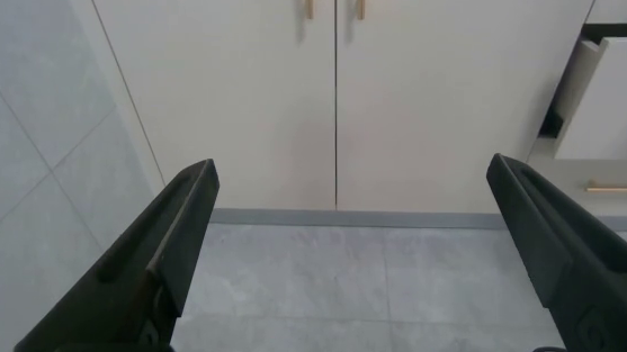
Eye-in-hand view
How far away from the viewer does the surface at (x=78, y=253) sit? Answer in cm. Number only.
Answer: 65.8
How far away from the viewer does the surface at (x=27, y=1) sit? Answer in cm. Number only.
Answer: 55.4
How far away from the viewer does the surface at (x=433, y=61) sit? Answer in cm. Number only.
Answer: 65.1
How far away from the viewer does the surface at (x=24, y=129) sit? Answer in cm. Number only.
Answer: 55.1
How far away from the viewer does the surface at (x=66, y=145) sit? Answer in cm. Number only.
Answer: 63.3
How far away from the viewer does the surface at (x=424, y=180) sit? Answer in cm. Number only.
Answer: 83.2
